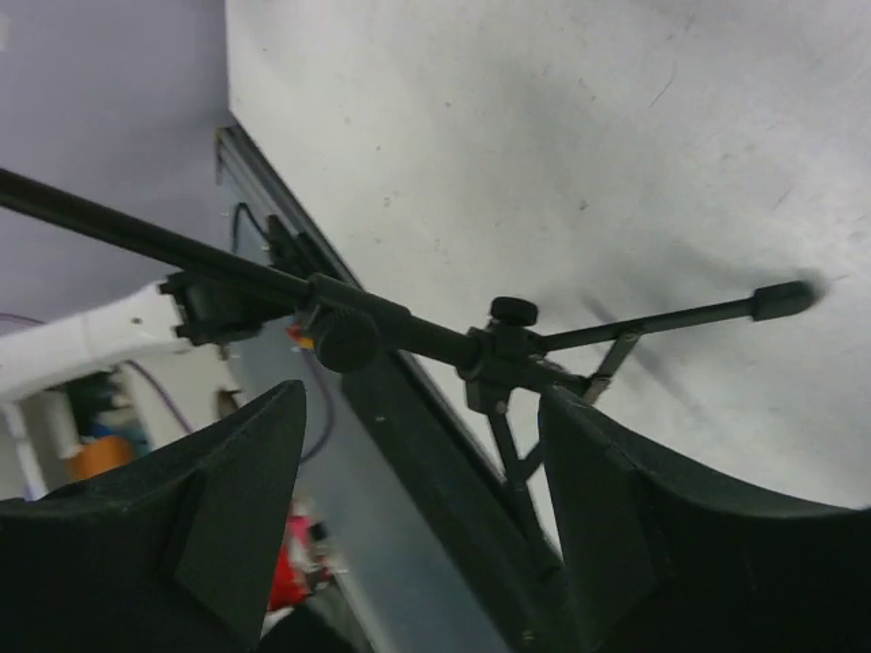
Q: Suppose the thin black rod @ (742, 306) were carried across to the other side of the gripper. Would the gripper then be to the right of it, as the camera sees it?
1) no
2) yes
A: 2
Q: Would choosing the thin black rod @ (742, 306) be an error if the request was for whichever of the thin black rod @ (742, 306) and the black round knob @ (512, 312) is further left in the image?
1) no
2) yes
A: 2
